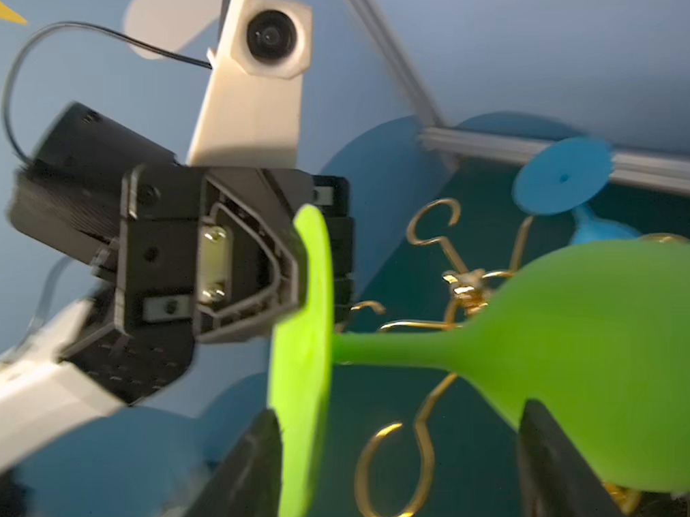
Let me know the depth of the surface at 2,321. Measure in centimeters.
Its depth is about 71.2 cm.

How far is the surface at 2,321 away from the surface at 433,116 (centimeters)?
It's about 77.9 cm.

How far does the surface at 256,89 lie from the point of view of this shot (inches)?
Looks like 7.8 in.

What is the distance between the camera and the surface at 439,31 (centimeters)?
Approximately 71.9 cm.

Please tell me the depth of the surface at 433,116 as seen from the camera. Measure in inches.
Looks like 36.6 in.

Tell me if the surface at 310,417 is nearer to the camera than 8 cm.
no

